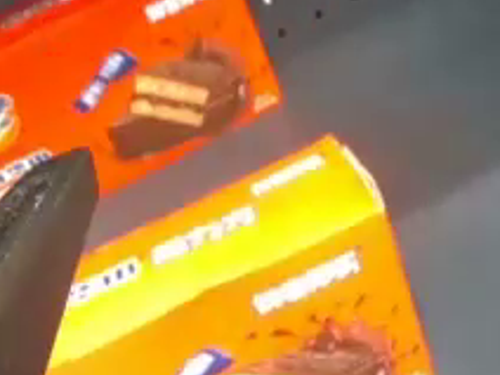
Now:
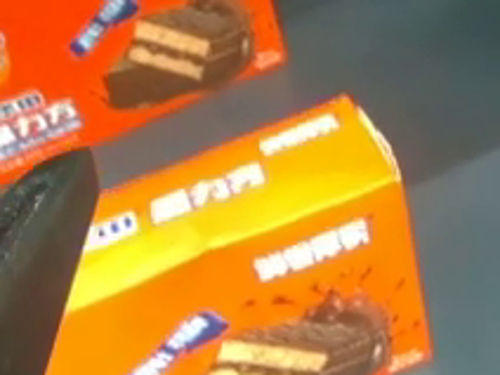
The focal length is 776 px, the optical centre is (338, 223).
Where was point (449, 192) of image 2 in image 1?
[444, 217]
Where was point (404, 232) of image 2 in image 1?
[393, 260]
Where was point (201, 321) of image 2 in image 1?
[206, 358]
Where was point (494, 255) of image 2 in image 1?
[491, 276]
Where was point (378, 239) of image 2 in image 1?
[369, 268]
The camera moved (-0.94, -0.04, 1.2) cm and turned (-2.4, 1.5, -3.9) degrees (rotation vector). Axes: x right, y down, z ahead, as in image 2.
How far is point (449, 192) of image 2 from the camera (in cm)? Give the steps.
Match in image 1: (444, 217)
Lens distortion: small
With the camera's turn undone = (444, 217) rotated by (2.4, -1.5, 3.9) degrees = (425, 191)
Disparity in x = 425 - 449 = -24 px
Pixels from centre = 425 - 338 = 87 px
Depth = (focal length · move right - pixels from centre · move ahead) / disparity = (776 · (-0.94) - 87 · 1.2) / (-24) = (-729.44 - 104.4) / (-24) = -833.84 / (-24) = 34.7 cm
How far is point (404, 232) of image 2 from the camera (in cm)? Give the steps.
Match in image 1: (393, 260)
Lens distortion: small
With the camera's turn undone = (393, 260) rotated by (2.4, -1.5, 3.9) degrees = (371, 230)
Disparity in x = 371 - 404 = -33 px
Pixels from centre = 371 - 338 = 33 px
Depth = (focal length · move right - pixels from centre · move ahead) / disparity = (776 · (-0.94) - 33 · 1.2) / (-33) = (-729.44 - 39.6) / (-33) = -769.04 / (-33) = 23.3 cm
